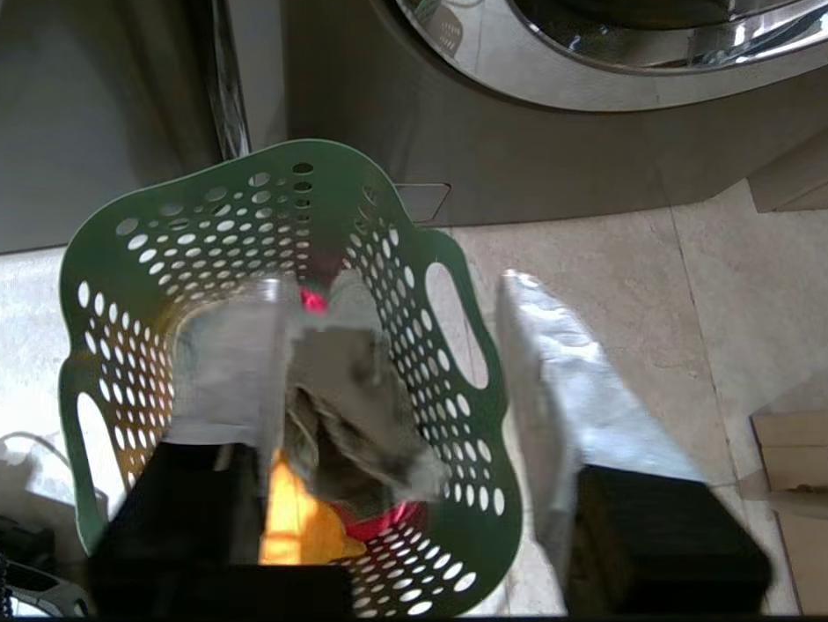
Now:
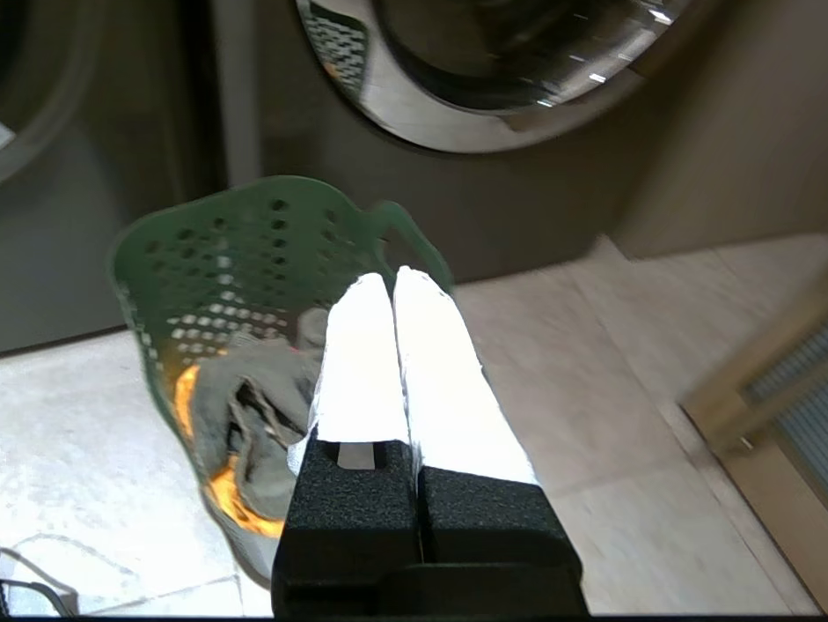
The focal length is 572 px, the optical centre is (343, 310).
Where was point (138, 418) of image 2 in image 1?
hidden
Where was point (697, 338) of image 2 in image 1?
[805, 334]
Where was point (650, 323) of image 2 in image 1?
[754, 306]
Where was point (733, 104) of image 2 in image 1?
out of view
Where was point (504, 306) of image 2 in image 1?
[581, 258]
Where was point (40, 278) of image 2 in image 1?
[5, 198]
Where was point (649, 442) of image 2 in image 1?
[701, 458]
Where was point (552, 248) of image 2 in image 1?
[663, 200]
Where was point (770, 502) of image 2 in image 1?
[814, 557]
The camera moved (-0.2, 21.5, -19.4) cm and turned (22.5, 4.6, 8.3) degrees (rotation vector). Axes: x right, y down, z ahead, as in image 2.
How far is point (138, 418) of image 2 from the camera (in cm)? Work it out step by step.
In image 1: hidden, so can't triangulate
Estimated depth ≈ 82.5 cm
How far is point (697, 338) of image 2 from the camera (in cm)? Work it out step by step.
In image 1: (805, 334)
Lens distortion: too large to triangulate
Estimated depth ≈ 100.9 cm
